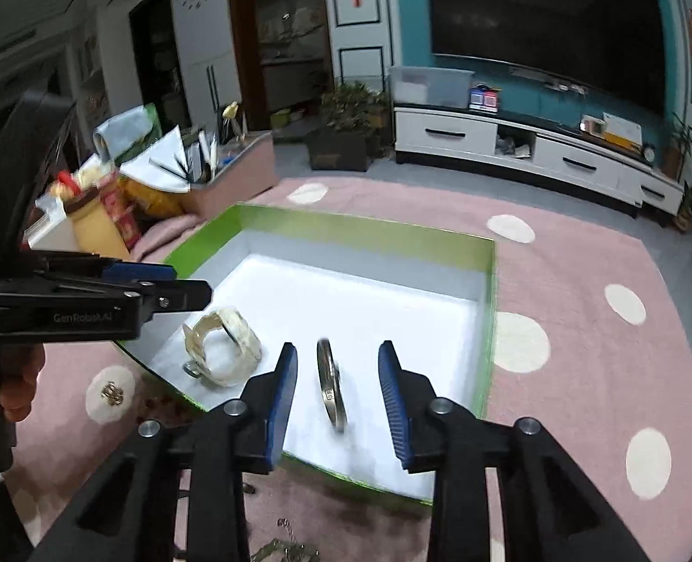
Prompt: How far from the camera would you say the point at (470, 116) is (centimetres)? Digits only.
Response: 136

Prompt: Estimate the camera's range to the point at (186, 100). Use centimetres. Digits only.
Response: 234

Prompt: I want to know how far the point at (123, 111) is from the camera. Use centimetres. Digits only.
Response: 229

